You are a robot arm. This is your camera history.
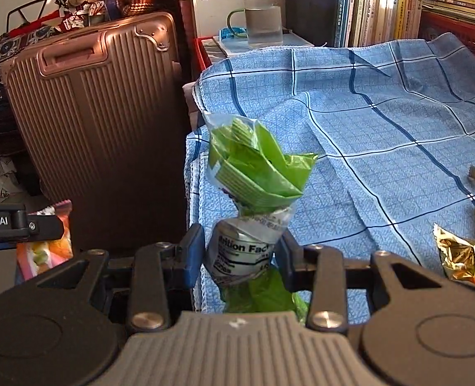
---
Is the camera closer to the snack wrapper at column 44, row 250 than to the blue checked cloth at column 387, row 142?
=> yep
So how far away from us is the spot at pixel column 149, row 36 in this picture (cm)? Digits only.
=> 60
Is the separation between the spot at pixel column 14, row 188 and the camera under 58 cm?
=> nope
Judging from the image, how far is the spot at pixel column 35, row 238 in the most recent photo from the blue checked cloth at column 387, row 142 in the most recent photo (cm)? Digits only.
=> 37
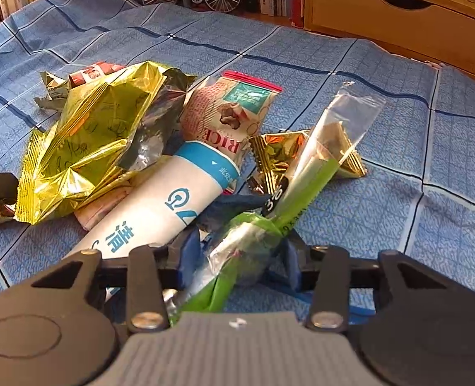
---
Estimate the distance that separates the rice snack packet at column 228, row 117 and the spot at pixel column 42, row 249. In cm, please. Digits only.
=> 15
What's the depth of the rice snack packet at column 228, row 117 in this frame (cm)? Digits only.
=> 19
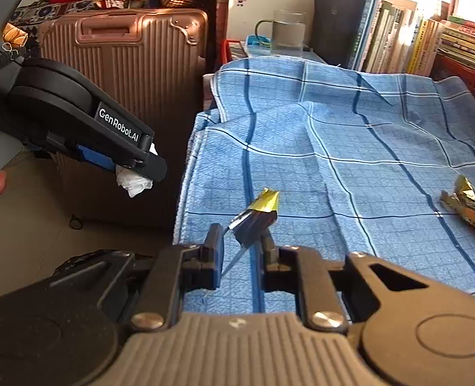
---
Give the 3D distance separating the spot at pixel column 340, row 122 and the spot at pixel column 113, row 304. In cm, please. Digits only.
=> 47
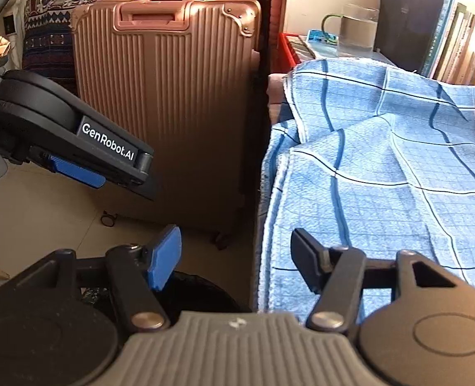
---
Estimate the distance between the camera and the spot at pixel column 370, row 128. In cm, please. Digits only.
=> 32
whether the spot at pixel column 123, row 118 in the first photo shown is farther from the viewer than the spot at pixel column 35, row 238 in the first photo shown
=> yep
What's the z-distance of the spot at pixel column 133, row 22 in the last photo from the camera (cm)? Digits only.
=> 62
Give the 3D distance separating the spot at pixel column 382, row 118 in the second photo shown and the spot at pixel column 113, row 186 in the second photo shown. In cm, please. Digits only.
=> 21
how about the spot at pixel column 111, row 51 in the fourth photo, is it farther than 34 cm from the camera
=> yep
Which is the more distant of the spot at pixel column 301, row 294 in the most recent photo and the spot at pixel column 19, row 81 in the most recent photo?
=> spot at pixel column 301, row 294 in the most recent photo
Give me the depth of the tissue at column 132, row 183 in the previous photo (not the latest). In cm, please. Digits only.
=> 19
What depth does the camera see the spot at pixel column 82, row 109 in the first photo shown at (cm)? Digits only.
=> 69
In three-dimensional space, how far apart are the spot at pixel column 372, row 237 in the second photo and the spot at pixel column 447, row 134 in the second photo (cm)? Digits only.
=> 13
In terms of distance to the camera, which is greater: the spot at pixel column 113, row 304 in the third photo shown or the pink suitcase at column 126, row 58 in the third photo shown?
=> pink suitcase at column 126, row 58 in the third photo shown
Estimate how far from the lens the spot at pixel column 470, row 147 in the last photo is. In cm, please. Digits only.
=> 36
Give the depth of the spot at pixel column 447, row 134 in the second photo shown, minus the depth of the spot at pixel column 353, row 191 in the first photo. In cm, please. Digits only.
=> -6
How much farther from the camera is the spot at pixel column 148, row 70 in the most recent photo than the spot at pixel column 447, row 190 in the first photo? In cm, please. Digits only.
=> 42
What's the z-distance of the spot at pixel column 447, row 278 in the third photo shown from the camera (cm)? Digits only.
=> 22
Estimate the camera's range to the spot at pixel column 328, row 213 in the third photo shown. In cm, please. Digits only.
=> 29
